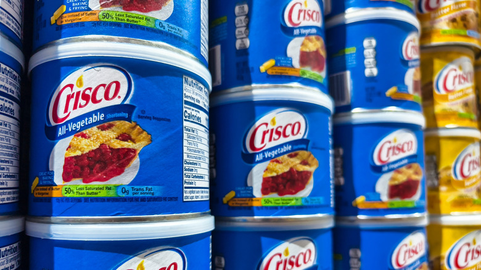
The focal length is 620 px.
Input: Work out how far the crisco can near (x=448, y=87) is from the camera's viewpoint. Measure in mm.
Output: ~538 millimeters
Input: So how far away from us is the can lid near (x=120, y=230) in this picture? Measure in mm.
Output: ~311 millimeters
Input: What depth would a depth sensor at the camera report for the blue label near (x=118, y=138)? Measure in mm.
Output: ~317 millimeters
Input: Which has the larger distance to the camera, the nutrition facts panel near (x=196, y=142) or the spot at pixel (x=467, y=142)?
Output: The spot at pixel (x=467, y=142)
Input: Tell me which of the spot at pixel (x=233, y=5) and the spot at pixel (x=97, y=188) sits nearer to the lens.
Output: The spot at pixel (x=97, y=188)
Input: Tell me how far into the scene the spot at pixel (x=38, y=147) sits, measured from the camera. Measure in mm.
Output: ~327 millimeters
